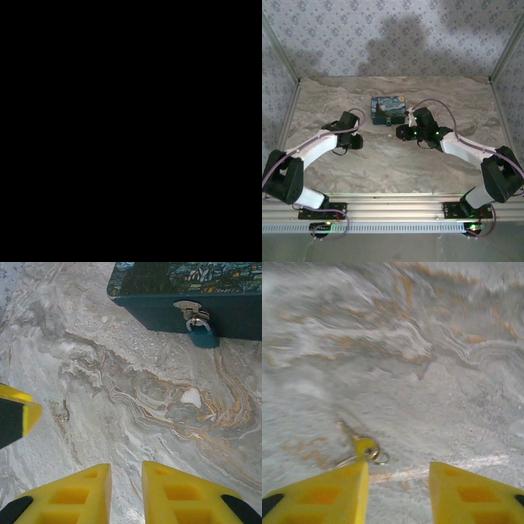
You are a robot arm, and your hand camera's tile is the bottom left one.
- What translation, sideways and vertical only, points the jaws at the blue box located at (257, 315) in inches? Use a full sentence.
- Before approaching the blue box located at (257, 315), the arm must first move 3.7 in to the right and 2.2 in up.
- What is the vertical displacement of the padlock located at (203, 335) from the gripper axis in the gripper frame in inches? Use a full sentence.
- In the eye-in-hand camera, the up/down gap between the gripper's aim and the padlock located at (203, 335) is 1.3 in up.
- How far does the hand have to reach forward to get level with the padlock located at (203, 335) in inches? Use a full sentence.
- The padlock located at (203, 335) lies ahead of the gripper tips, along the gripper axis, by 5.2 in.
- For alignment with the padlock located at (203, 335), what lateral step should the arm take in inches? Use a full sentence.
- The lateral shift required before the jaws line up with the padlock located at (203, 335) is 2.8 in to the right.
